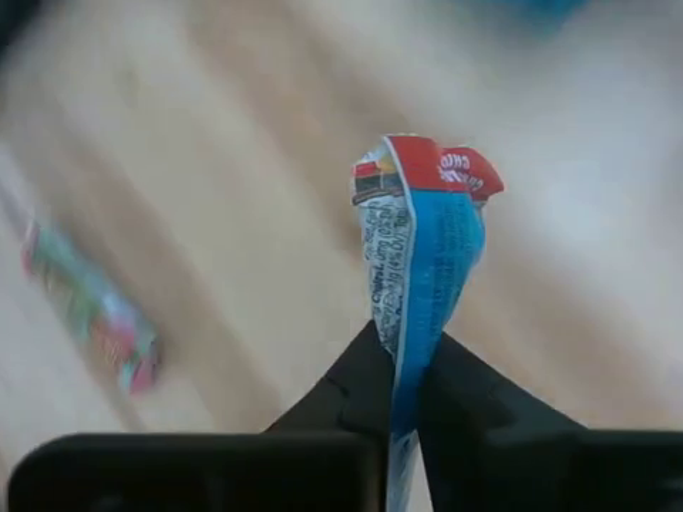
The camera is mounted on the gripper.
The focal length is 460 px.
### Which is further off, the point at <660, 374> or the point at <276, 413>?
point at <276, 413>

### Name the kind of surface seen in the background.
A light wood-toned surface

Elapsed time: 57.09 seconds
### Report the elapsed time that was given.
57.09 seconds

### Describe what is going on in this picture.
A dark gripper holds a crumpled wrapper upright, with blue, red and printed silvery-white areas. Below it is a blurry, light wood-toned surface with another colorful wrapped item lying at the left. A bit of something blue-teal shows at the top edge.

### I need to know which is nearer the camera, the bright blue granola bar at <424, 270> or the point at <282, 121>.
bright blue granola bar at <424, 270>

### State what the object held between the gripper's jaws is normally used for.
It looks like a printed wrapper, which is normally used to package and protect a product such as a snack.

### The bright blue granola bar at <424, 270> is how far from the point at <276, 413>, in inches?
8.6

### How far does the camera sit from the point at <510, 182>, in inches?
9.2

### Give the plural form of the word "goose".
The plural of "goose" is "geese".

